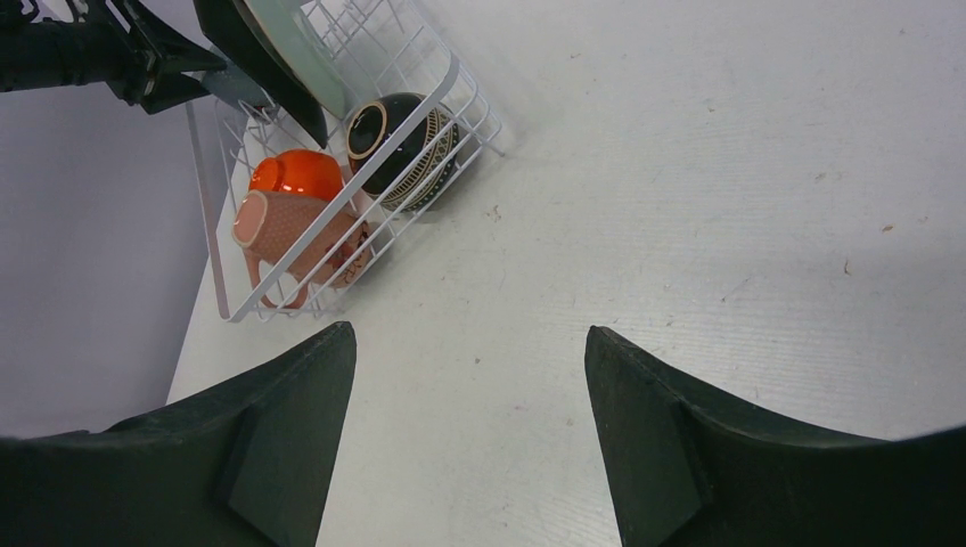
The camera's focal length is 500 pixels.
(1) What's the distance from my viewpoint to the pink mug at (276, 215)?
Solution: 414 mm
(2) What lateral offset separates the pink mug at (276, 215) from the gripper's fingertips?
Solution: 167 mm left
